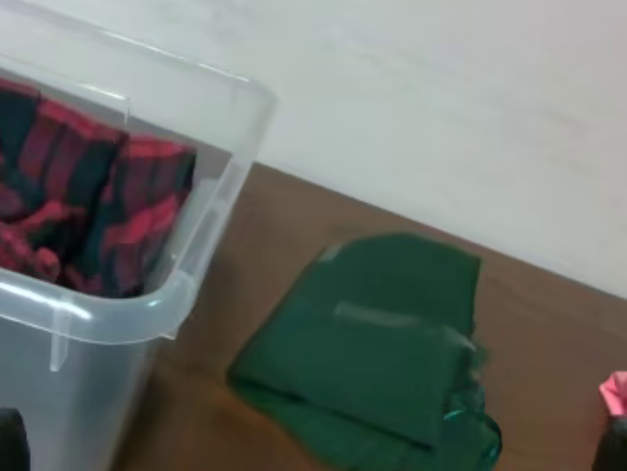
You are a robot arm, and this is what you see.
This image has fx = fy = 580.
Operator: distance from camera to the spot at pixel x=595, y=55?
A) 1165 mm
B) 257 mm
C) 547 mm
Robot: C)
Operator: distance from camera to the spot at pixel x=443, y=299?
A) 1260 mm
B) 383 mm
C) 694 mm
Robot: B)
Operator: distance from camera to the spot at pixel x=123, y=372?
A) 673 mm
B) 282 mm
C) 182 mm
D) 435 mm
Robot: C)
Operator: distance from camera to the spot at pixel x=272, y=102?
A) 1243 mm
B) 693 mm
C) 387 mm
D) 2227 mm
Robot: C)
